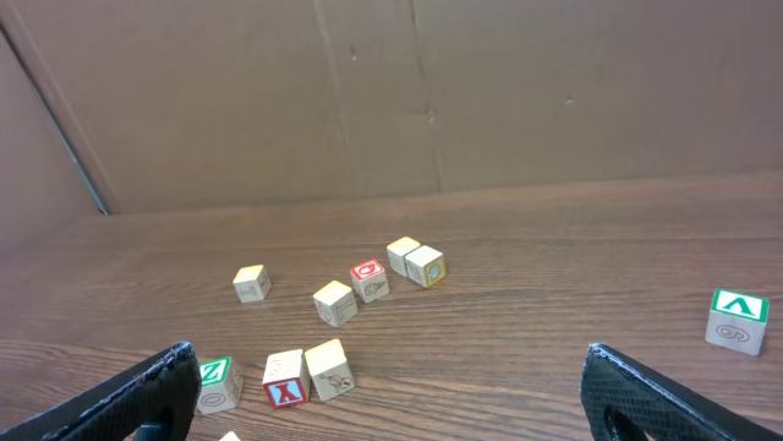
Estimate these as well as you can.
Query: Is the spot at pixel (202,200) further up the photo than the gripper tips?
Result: Yes.
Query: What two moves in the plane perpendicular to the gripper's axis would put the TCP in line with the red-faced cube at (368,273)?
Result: You'd move 2.2 centimetres to the left and 15.4 centimetres down.
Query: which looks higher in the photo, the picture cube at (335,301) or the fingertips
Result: In the photo, the picture cube at (335,301) appears higher than the fingertips.
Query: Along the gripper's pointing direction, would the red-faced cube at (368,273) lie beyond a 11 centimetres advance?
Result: yes
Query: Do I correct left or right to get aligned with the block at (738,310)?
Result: right
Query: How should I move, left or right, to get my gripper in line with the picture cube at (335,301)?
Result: Confirmed: left.
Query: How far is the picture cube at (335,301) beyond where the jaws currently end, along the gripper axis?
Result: Around 24.6 centimetres forward.
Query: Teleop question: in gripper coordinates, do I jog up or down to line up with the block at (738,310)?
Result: In the gripper frame, the vertical direction toward the block at (738,310) is down.
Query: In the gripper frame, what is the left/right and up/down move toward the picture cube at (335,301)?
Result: The alignment correction needed for the picture cube at (335,301) in the gripper frame is 5.2 centimetres to the left and 16.3 centimetres down.
